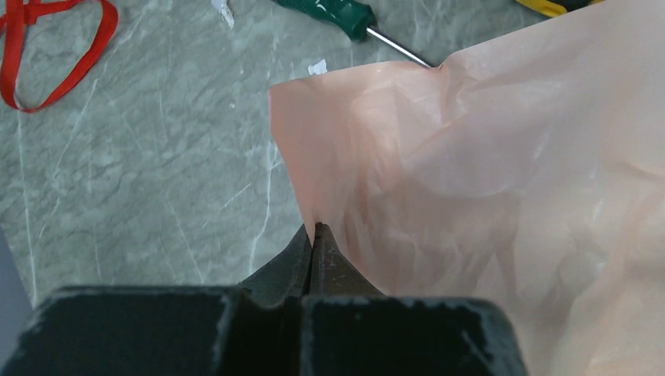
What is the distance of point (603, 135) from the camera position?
0.155 m

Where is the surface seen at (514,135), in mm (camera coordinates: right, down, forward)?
(89, -27, 165)

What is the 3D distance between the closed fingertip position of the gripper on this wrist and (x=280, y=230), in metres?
0.080

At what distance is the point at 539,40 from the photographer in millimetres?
153

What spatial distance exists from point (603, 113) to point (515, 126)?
37mm

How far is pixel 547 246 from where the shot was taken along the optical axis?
0.553ft

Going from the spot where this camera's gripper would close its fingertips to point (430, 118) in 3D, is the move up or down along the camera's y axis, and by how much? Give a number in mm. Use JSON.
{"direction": "up", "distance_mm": 54}

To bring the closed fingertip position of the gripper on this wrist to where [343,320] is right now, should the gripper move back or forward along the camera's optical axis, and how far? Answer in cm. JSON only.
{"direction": "back", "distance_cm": 11.7}

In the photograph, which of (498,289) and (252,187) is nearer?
(498,289)

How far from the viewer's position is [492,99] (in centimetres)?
16.4

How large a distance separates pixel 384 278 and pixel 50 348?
0.163 m

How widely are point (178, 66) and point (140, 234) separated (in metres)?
0.129

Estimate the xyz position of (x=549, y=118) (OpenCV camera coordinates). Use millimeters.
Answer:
(104, -34, 160)

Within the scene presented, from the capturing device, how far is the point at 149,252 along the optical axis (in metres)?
0.257

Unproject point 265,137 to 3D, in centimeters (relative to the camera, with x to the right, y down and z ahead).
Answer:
(-4.2, -3.4, 21.7)

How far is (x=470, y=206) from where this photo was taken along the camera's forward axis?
0.174 metres

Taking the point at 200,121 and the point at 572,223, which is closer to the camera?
the point at 572,223

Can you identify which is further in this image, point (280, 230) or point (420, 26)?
point (280, 230)

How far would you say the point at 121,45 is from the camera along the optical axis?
23.9 cm

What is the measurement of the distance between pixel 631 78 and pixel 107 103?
0.316m

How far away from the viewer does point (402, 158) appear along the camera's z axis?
177mm

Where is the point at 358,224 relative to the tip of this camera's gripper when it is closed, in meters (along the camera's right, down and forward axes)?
(0.020, 0.000, 0.027)

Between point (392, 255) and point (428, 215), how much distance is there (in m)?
0.029

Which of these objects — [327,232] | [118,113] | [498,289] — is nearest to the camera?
[327,232]

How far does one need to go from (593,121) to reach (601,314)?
0.095m

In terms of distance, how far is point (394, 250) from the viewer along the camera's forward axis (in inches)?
7.15

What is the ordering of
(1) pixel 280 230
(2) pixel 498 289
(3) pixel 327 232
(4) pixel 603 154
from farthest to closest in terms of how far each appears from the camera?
(1) pixel 280 230, (2) pixel 498 289, (4) pixel 603 154, (3) pixel 327 232
